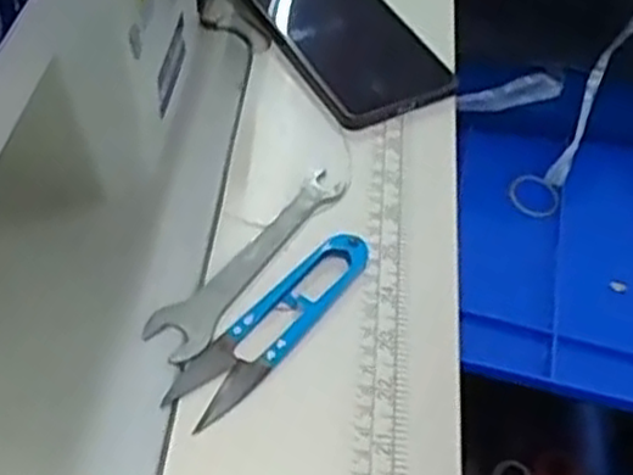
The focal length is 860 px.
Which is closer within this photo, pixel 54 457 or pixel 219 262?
pixel 54 457

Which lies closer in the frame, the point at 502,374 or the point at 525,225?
the point at 502,374

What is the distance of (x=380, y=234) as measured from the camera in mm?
428

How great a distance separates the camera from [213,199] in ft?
1.442

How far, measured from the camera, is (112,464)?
34.7 centimetres

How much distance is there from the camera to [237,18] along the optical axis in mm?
530

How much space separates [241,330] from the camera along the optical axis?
38.4cm

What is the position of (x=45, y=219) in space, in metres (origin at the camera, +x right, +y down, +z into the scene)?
(-0.123, -0.008, 0.394)

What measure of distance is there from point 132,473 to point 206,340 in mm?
65

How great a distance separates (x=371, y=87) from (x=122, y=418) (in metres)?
0.235

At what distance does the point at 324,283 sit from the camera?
1.350ft

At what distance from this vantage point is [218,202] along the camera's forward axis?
439 mm

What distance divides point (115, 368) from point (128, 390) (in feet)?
0.042

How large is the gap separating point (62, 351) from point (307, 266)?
4.56 inches

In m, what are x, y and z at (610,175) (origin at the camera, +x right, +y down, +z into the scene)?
(0.304, -0.064, 0.873)

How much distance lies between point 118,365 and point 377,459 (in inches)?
4.65

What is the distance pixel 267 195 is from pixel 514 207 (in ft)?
1.446

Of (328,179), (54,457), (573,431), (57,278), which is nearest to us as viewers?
(54,457)

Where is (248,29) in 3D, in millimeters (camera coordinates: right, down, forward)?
(-41, -127, 528)

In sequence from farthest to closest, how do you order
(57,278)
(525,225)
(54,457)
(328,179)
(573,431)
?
(573,431) → (525,225) → (328,179) → (57,278) → (54,457)

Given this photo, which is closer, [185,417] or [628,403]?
[185,417]

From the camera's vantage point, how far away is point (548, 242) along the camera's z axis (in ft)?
2.725

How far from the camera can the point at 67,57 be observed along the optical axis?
356 millimetres
